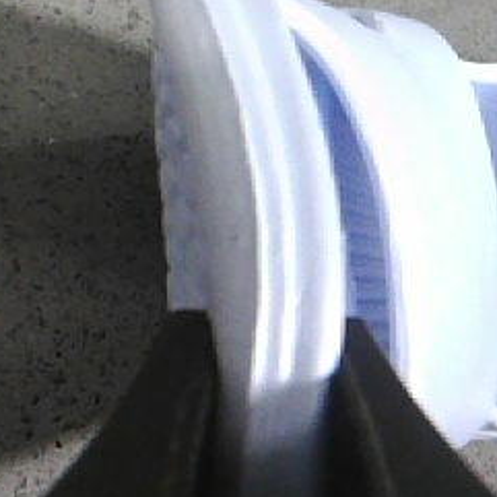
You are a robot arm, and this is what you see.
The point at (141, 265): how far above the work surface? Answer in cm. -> 0.0 centimetres
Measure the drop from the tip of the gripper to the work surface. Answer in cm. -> 11.0 centimetres
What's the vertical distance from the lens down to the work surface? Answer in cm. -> 18.4 centimetres
